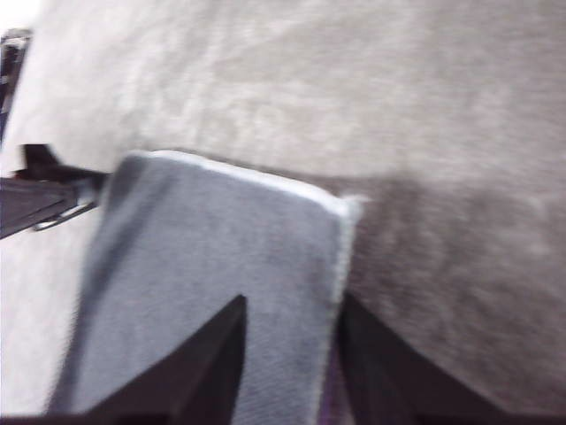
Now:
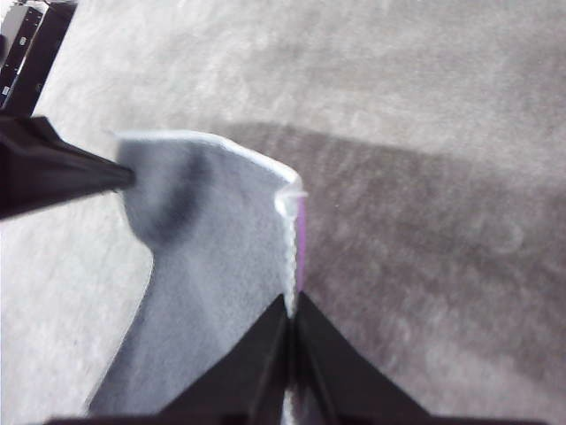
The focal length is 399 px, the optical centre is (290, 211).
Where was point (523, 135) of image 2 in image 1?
[439, 111]
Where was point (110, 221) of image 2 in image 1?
[51, 261]
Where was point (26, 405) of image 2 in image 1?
out of view
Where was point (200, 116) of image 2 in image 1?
[122, 134]
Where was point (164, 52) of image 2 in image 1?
[94, 69]
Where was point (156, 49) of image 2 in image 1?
[88, 67]
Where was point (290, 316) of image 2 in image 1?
on the gripper
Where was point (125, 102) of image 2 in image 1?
[64, 128]
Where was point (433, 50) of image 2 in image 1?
[334, 17]
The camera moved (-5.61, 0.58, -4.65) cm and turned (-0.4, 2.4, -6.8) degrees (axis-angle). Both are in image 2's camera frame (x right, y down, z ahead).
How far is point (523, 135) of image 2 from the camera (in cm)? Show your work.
Match in image 1: (439, 111)
Lens distortion: small
With the camera's turn undone = (439, 111) rotated by (0.4, -2.4, 6.8) degrees = (431, 127)
Disparity in x = 431 - 523 = -92 px
Pixels from centre = 431 - 290 = 141 px
Depth = (focal length * move right - pixels from centre * move ahead) / disparity = (399 * (-5.61) - 141 * (-4.65)) / (-92) = (-2238.39 - (-655.65)) / (-92) = -1582.74 / (-92) = 17.2 cm
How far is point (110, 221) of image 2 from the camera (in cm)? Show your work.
Match in image 1: (51, 261)
Lens distortion: small
With the camera's turn undone = (51, 261) rotated by (0.4, -2.4, 6.8) degrees = (24, 229)
Disparity in x = 24 - 110 = -86 px
Pixels from centre = 24 - 290 = -266 px
Depth = (focal length * move right - pixels from centre * move ahead) / disparity = (399 * (-5.61) - (-266) * (-4.65)) / (-86) = (-2238.39 - 1236.9) / (-86) = -3475.29 / (-86) = 40.4 cm
